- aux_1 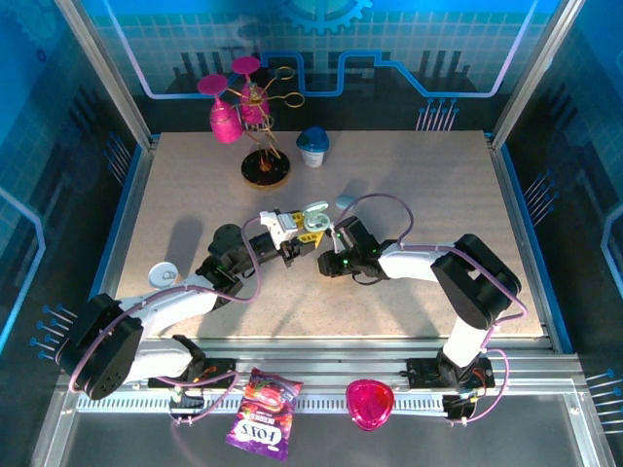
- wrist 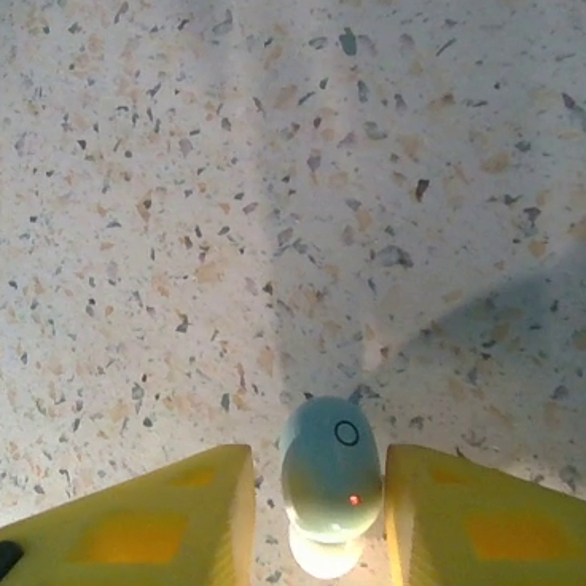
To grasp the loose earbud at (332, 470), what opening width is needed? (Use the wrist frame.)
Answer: My estimate is 1.4 centimeters.
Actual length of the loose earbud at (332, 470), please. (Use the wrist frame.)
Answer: My estimate is 2.9 centimeters.
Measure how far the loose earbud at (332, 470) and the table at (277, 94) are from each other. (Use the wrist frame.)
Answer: About 6.6 centimeters, straight-line.
